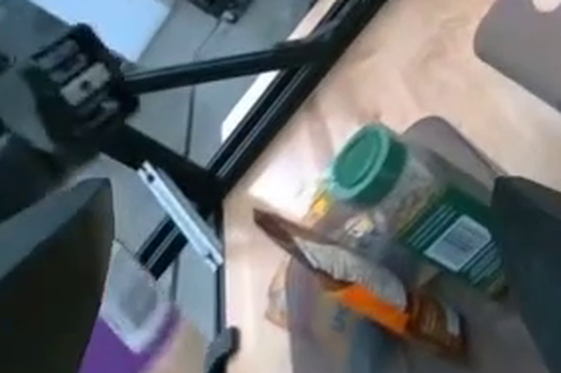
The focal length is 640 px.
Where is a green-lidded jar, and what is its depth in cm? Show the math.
Location: (417, 200)
Endpoints: (402, 252), (450, 166)
Apparent size = √((450 - 402)² + (252 - 166)²) = 98 px
Physical size ≈ 5.0 cm
Distance from the camera = focal length · physical size / apparent size = 640 · 5.0 / 98 = 32.7 cm
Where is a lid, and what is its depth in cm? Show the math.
Location: (368, 164)
Endpoints: (343, 200), (393, 133)
Apparent size = √((393 - 343)² + (200 - 133)²) = 84 px
Physical size ≈ 4.1 cm
Distance from the camera = focal length · physical size / apparent size = 640 · 4.1 / 84 = 31.2 cm
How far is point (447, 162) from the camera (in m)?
0.320
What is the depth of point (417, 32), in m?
0.583
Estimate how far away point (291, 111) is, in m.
0.737
